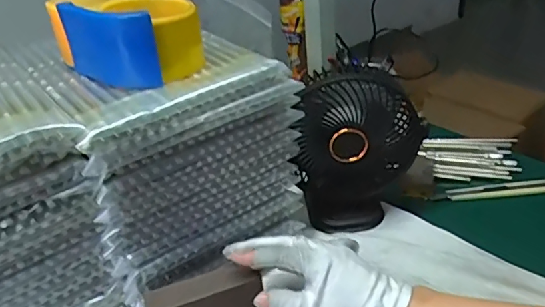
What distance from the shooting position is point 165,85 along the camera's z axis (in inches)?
16.23

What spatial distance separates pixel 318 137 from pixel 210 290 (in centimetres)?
21.1

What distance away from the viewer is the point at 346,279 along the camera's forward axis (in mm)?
399

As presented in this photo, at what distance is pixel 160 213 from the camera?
1.421 feet

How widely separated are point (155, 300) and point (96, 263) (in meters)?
0.058

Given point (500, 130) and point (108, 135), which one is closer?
point (108, 135)

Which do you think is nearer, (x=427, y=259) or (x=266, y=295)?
(x=266, y=295)

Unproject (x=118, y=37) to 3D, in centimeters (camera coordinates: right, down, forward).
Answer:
(-12.2, -9.2, 40.7)

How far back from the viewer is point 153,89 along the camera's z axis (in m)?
0.412

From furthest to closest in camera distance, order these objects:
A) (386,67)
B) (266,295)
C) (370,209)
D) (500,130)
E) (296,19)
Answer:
(500,130) > (296,19) > (386,67) > (370,209) > (266,295)

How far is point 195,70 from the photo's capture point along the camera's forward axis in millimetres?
437

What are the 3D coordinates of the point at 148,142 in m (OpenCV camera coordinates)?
(-0.093, -0.008, 0.385)

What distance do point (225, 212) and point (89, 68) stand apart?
175 millimetres

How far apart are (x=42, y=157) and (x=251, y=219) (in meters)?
0.196

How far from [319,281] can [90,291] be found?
195 millimetres

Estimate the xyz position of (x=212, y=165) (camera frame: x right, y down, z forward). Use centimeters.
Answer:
(-5.2, 1.0, 43.9)

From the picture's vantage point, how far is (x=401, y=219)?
0.572 m

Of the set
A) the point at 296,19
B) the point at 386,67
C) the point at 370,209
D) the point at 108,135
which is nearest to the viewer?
the point at 108,135

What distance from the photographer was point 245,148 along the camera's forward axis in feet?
1.487

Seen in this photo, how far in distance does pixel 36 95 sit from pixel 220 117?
15.1 cm

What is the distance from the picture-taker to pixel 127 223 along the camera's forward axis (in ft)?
1.373

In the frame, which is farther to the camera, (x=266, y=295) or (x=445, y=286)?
(x=445, y=286)

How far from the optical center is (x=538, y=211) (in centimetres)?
56.6
